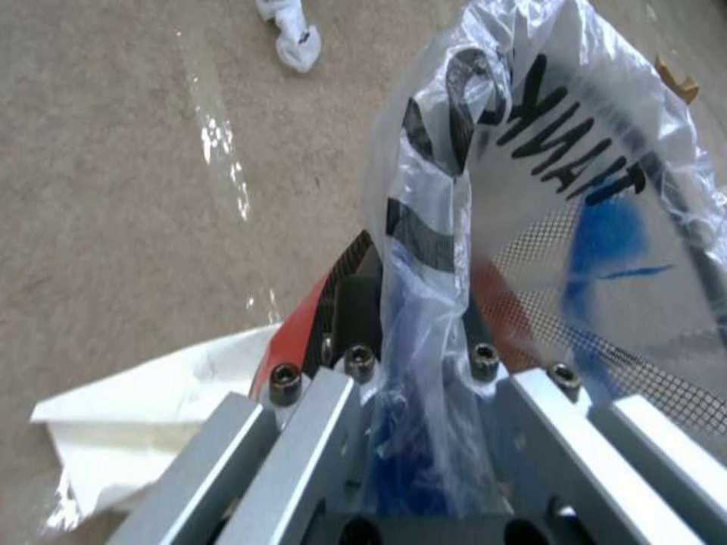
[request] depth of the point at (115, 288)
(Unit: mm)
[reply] 386 mm
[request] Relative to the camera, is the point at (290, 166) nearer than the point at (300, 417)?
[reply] no
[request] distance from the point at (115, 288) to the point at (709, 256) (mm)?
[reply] 471 mm
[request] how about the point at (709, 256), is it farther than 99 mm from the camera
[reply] yes
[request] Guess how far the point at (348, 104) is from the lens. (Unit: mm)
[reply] 611 mm
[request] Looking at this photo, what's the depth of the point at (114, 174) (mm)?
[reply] 425 mm
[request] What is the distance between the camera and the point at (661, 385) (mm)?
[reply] 190 mm
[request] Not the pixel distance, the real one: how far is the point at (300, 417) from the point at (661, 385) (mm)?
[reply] 202 mm
